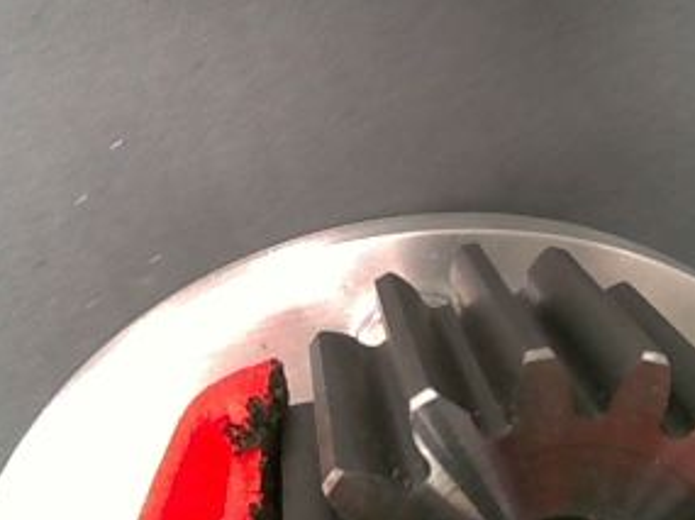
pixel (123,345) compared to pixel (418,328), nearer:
pixel (418,328)
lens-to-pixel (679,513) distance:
0.07 m
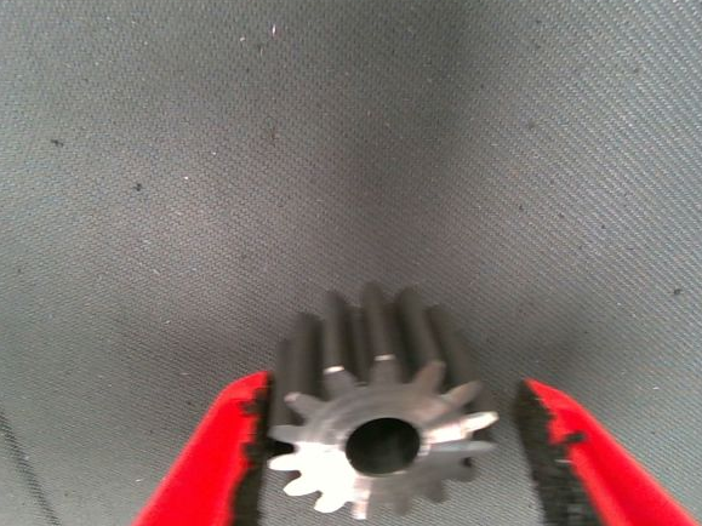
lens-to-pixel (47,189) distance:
0.08 m
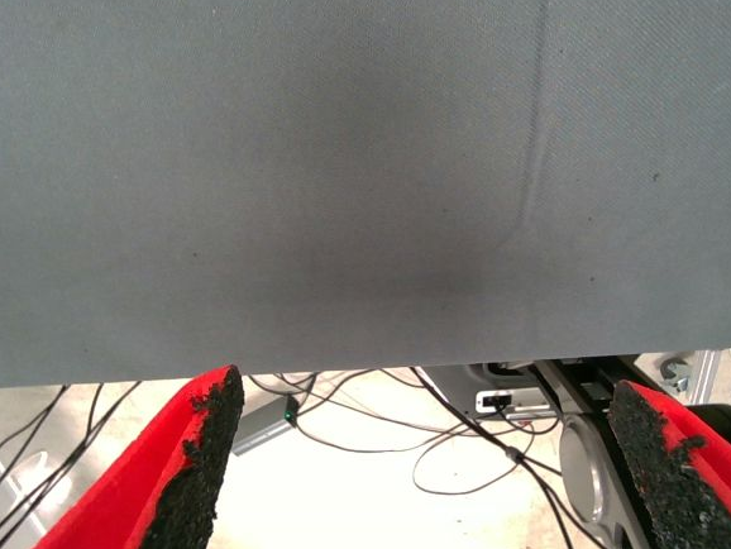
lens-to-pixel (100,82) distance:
0.16 m
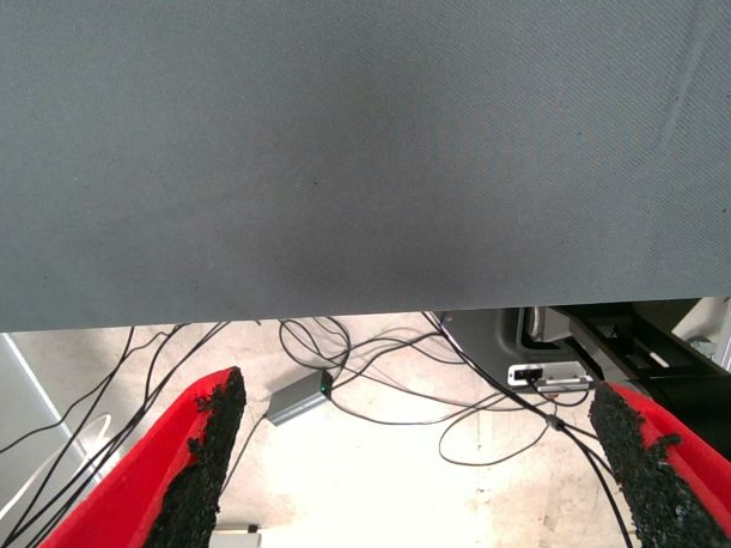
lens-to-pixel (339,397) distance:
1.44 m
